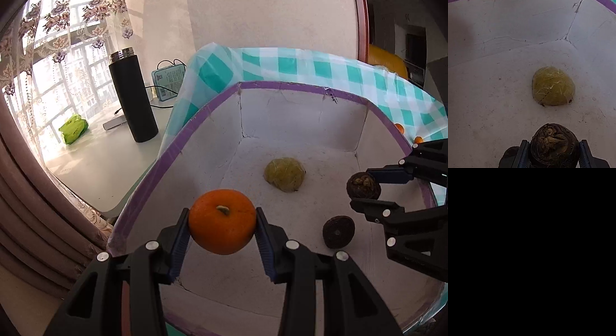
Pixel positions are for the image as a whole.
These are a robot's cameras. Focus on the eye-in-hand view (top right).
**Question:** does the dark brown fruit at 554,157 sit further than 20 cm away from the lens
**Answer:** no

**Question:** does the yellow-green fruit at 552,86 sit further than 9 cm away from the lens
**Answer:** yes

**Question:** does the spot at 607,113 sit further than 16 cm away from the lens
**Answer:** yes

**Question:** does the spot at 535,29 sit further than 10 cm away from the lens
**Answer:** yes

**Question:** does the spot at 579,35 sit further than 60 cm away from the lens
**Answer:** no

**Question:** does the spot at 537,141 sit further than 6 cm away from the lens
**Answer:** yes

